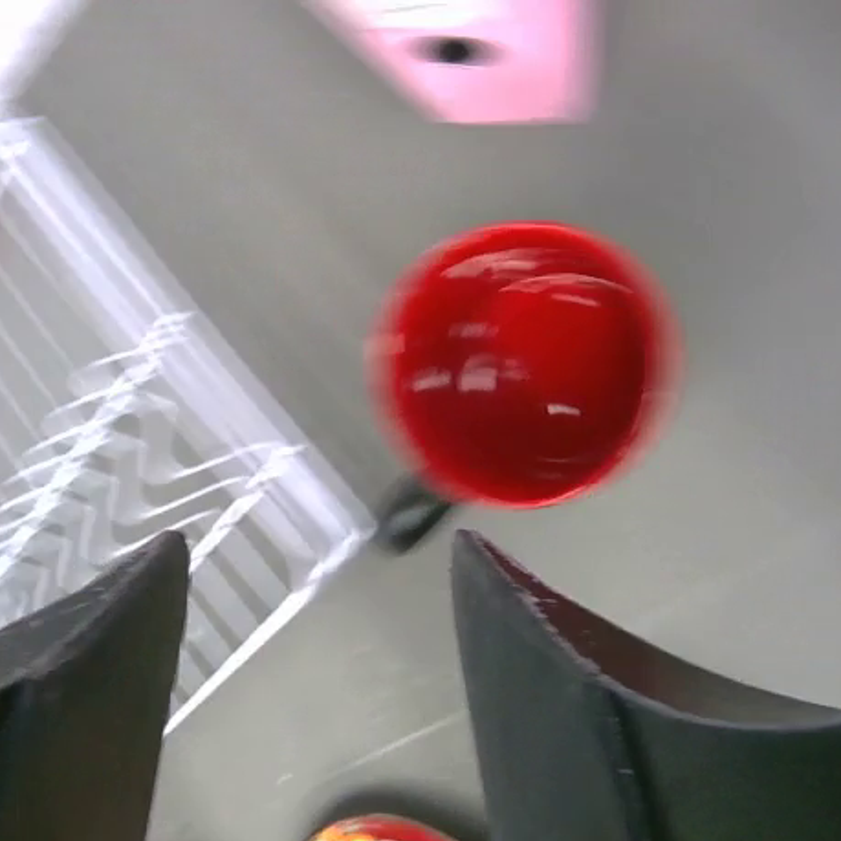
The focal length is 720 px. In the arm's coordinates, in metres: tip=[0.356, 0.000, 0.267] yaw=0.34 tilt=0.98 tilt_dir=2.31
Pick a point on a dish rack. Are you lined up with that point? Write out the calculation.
Dish rack: pixel (21, 413)
Going straight down, the gripper lands at: (496, 501)
Error right in the image ≈ -0.384 m
Error up in the image ≈ 0.042 m
Image right, in the arm's axes = (cos(yaw), sin(yaw)) = (cos(0.34), sin(0.34)) = (0.943, 0.333)
Image up, in the arm's axes = (-sin(yaw), cos(yaw)) = (-0.333, 0.943)
Move = error right × image right + error up × image up = -0.384 × (0.943, 0.333) + 0.042 × (-0.333, 0.943) = (-0.376, -0.088) m
New position = tip + move = (0.356, 0.000) + (-0.376, -0.088) = (-0.020, -0.088) m
Length of the move = √((-0.376)² + (-0.088)²) = 0.386 m
Lined up (within 0.02 m)? 0.386 ≥ 0.02, so no
